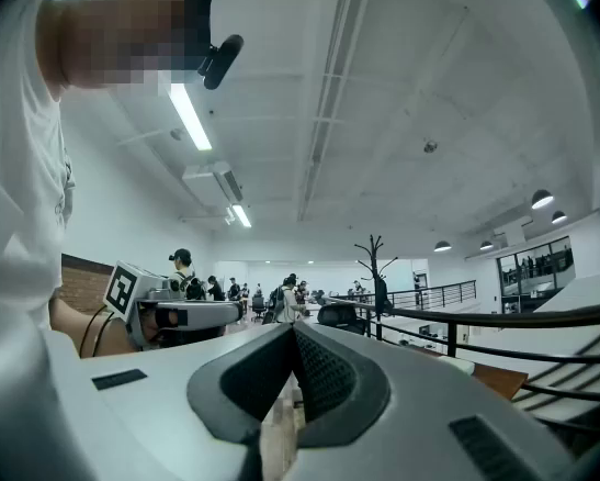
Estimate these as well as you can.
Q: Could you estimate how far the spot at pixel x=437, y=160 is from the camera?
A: 271.5 centimetres
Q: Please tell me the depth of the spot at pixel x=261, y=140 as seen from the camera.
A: 243.4 centimetres
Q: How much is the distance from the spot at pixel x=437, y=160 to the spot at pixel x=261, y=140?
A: 353.2 centimetres
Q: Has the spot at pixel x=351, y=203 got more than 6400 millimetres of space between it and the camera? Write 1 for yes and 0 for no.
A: 0
